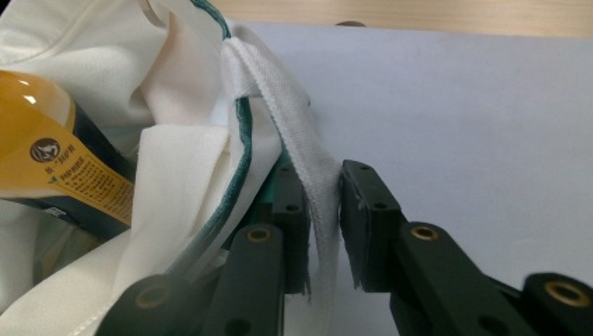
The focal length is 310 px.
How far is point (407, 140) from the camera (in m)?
0.23
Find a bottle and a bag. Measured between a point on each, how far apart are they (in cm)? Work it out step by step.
Bottle: pixel (66, 175), depth ≈ 14.3 cm
Bag: pixel (190, 95), depth ≈ 18.2 cm
Gap in the image plane ≈ 6.6 cm
Depth gap = 18.2 - 14.3 = 3.9 cm
Total distance = √(gap in the image plane² + depth gap²) = √(6.6² + 3.9²) = 7.7 cm
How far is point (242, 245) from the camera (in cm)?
6.5
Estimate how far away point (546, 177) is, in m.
0.19
